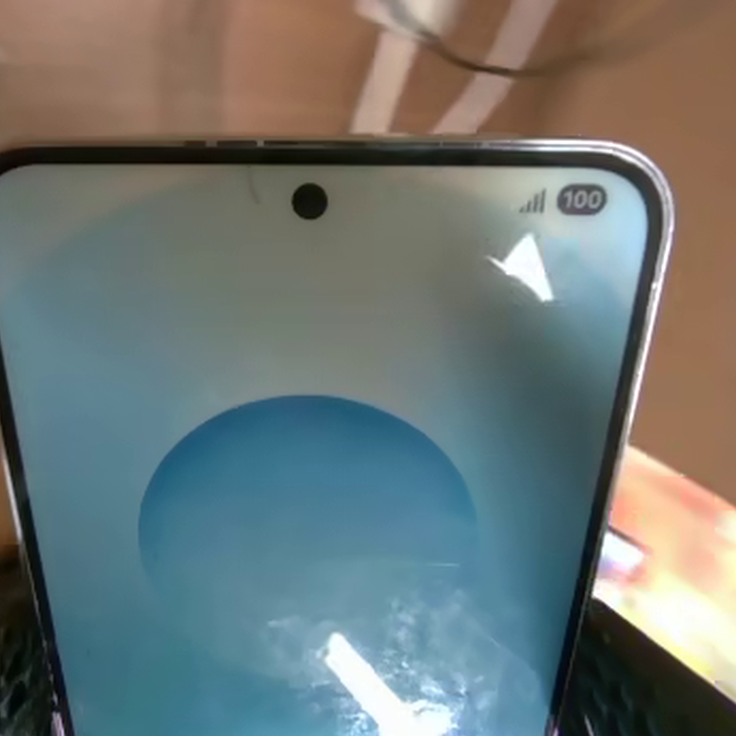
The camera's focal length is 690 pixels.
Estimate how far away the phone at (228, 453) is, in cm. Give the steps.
Physical size ~ 7.3 cm
Edge pixels: (5, 453), (620, 453)
Size in the image = 620 - 5 = 615 px
Depth = focal length * physical size / size in the image = 690 * 7.3 / 615 = 8.2 cm
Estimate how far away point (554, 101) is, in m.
0.69
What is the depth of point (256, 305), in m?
0.07
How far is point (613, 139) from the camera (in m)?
0.72
